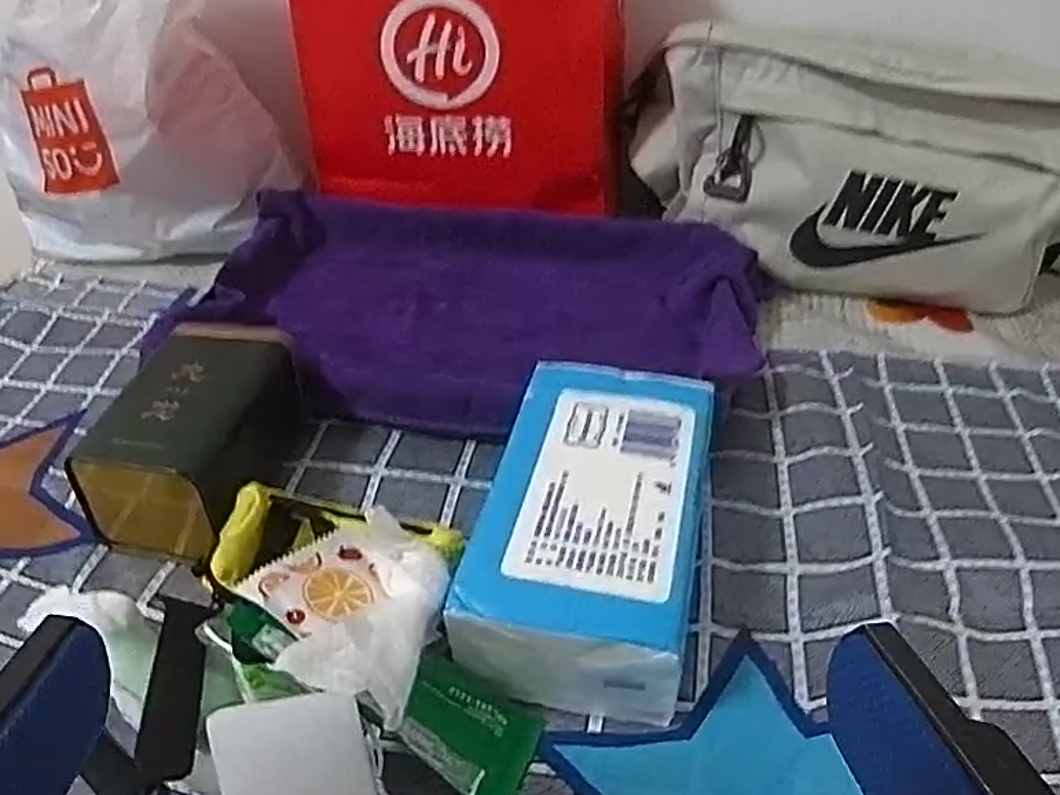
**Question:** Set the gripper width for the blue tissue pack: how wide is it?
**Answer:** 8.8 centimeters

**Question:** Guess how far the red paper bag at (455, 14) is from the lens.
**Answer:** 53.8 centimeters

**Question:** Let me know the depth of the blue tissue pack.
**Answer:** 31.2 centimeters

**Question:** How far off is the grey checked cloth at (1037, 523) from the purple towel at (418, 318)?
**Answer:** 40.0 centimeters

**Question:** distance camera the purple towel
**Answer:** 55.9 centimeters

